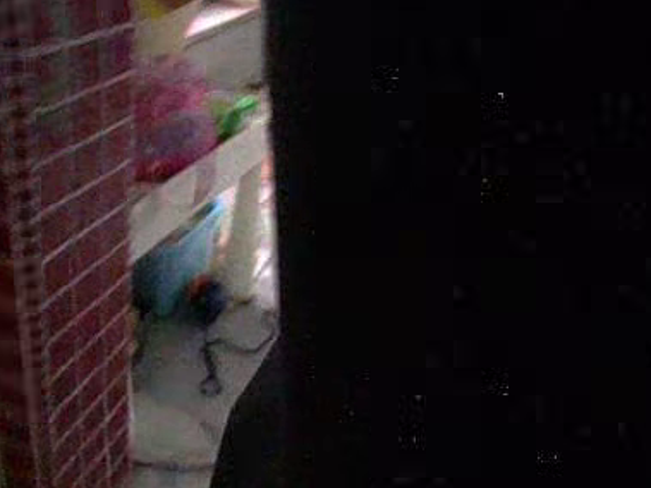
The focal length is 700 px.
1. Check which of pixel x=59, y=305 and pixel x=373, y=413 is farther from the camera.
pixel x=59, y=305
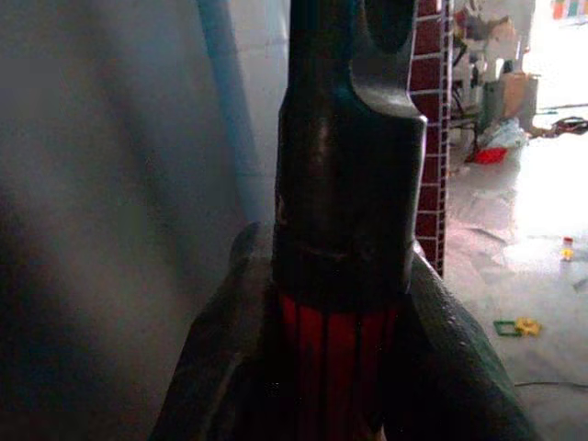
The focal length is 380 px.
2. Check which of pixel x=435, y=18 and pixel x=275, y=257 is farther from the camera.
pixel x=435, y=18
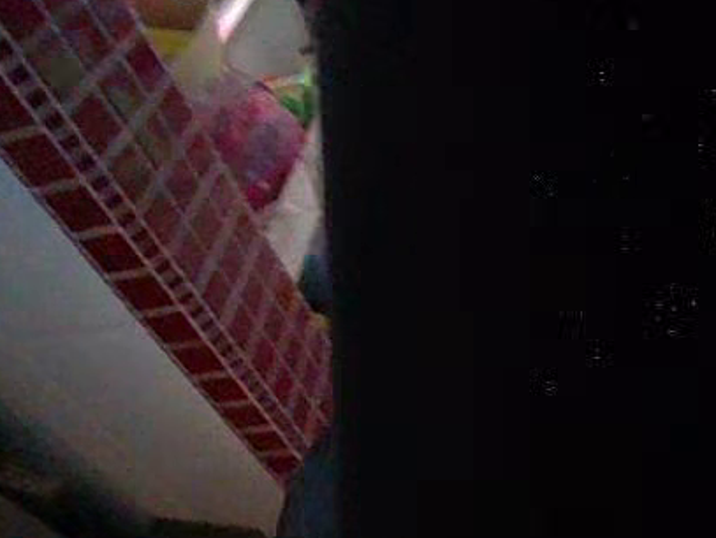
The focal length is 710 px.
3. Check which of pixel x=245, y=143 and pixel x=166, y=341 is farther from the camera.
pixel x=245, y=143
